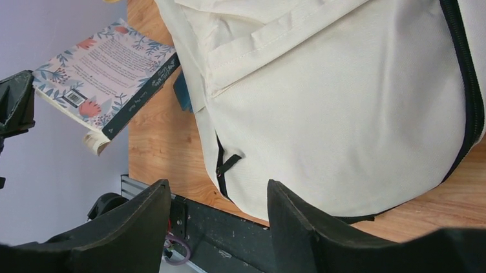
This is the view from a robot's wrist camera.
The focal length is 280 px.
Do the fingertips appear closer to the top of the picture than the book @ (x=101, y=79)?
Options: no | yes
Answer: no
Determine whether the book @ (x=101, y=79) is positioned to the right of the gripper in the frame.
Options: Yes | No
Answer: No
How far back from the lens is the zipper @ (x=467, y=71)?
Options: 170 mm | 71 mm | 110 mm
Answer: 170 mm
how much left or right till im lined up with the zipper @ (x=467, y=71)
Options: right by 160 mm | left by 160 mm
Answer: right by 160 mm
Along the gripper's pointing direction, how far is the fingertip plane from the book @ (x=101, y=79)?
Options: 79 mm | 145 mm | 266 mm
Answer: 266 mm
